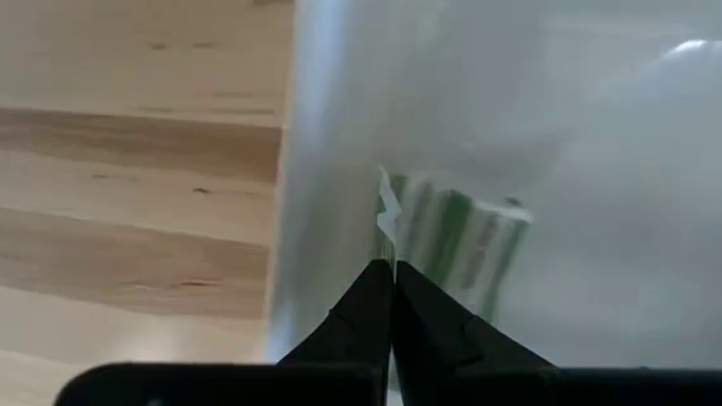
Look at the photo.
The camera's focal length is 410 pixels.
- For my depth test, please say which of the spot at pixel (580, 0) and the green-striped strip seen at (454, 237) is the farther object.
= green-striped strip seen at (454, 237)
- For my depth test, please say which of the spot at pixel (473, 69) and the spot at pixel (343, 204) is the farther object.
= spot at pixel (343, 204)
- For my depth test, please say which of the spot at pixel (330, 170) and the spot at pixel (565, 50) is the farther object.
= spot at pixel (330, 170)
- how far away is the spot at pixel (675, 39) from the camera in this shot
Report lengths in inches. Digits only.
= 4.0
